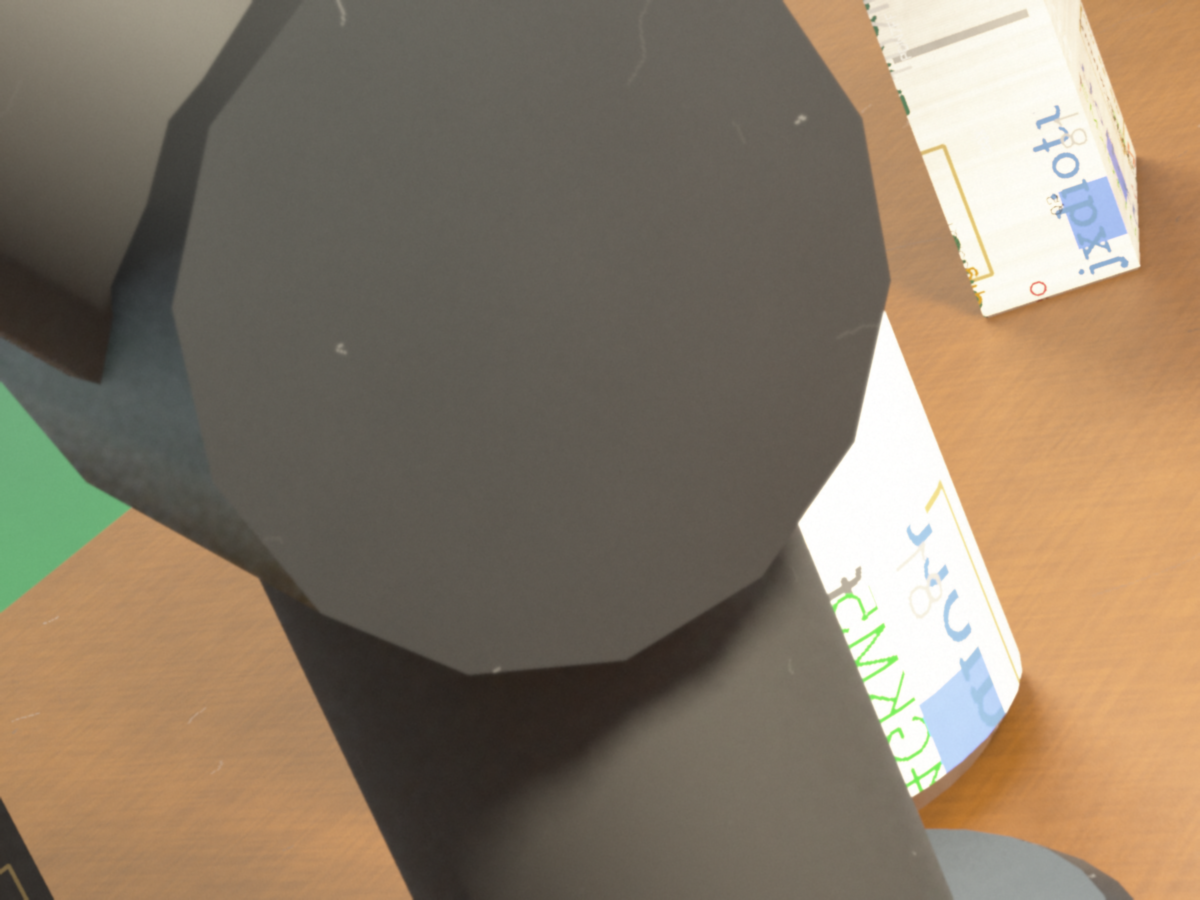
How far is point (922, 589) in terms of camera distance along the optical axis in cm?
50.5

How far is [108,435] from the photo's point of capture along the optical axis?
0.35m

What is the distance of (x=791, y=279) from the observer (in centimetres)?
33.4

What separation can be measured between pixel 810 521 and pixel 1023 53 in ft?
0.77

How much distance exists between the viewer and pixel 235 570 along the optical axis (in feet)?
2.52

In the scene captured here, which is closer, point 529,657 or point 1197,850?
point 529,657

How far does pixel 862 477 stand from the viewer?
496mm

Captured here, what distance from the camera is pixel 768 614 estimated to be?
1.177ft

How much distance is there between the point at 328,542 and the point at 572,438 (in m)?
0.03

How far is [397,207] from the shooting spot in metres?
0.31

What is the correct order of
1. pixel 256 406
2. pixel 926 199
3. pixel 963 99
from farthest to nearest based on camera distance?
1. pixel 926 199
2. pixel 963 99
3. pixel 256 406

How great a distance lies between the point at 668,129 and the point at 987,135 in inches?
15.20

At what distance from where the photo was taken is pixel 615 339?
32.6 cm

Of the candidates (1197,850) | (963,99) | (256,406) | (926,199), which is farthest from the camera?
(926,199)

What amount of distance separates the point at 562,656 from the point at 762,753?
38 millimetres

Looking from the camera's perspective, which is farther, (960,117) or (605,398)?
(960,117)

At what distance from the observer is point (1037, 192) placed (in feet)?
2.31

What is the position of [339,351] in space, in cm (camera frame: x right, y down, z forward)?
(-2.6, -1.0, 31.3)

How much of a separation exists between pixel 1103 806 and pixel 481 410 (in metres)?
0.20

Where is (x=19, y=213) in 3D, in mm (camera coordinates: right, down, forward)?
(-60, -24, 318)

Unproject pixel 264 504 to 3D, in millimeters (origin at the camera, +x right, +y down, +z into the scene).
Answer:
(-34, 5, 312)

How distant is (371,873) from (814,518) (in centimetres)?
13.3

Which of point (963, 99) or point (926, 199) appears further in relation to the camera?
point (926, 199)
